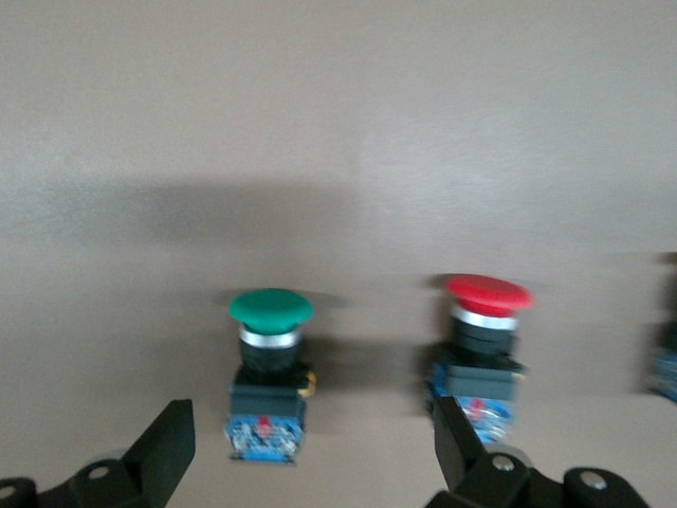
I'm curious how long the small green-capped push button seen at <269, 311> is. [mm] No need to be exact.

It comes to about 37 mm.

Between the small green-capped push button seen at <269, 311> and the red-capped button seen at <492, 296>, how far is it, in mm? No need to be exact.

It comes to 100 mm.

